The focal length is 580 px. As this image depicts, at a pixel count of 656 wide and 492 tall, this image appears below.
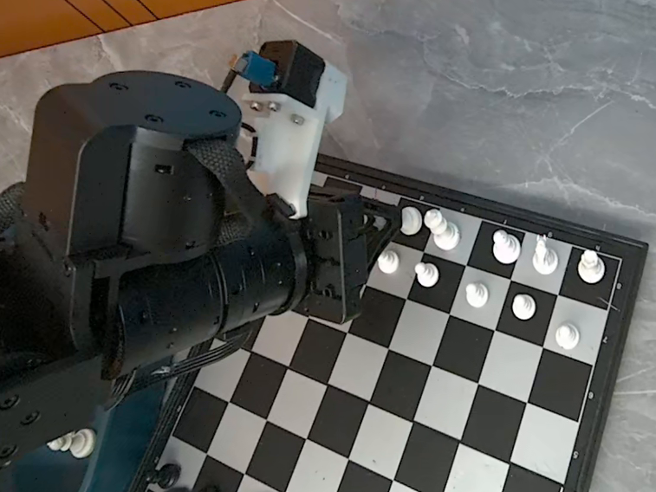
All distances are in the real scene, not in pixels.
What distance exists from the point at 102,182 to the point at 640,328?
332 millimetres

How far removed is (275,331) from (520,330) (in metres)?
0.192

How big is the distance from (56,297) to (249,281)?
0.083 metres

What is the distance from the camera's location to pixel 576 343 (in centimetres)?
37.1

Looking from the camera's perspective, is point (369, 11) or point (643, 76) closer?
point (643, 76)

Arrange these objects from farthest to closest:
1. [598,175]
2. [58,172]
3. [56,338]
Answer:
[598,175]
[56,338]
[58,172]

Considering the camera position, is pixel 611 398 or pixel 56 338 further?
pixel 611 398

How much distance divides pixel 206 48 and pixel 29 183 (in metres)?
0.421

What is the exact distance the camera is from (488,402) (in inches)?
15.43

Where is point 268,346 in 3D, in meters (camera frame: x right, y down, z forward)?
(-0.039, 0.069, 0.485)

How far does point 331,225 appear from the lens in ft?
1.097

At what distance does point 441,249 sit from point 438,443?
0.128 m

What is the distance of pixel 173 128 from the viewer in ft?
0.811

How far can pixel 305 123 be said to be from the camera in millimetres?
345

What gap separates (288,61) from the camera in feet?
1.099

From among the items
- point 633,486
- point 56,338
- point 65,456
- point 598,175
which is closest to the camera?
point 56,338

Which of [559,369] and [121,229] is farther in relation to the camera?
[559,369]

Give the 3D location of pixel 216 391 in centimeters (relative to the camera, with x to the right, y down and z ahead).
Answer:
(-7.6, 10.0, 49.4)

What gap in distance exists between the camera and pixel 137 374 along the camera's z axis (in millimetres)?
322

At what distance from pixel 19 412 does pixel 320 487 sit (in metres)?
0.231

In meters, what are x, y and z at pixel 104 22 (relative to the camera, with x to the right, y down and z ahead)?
(-0.244, -0.244, 0.740)

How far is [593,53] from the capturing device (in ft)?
1.465

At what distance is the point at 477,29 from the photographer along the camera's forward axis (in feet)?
1.663
